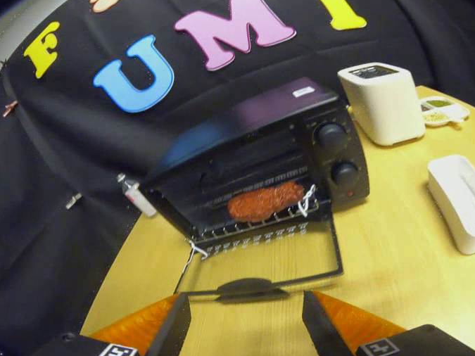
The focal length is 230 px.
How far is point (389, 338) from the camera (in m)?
0.066
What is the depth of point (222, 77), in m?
0.697
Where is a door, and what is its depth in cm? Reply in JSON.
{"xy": [271, 258], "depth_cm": 34.1}
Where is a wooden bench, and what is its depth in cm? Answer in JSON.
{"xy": [397, 272], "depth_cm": 21.2}
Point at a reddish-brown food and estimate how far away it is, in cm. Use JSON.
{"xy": [265, 201], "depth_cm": 32.1}
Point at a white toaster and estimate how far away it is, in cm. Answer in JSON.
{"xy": [383, 103], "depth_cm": 31.4}
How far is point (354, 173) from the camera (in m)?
0.267
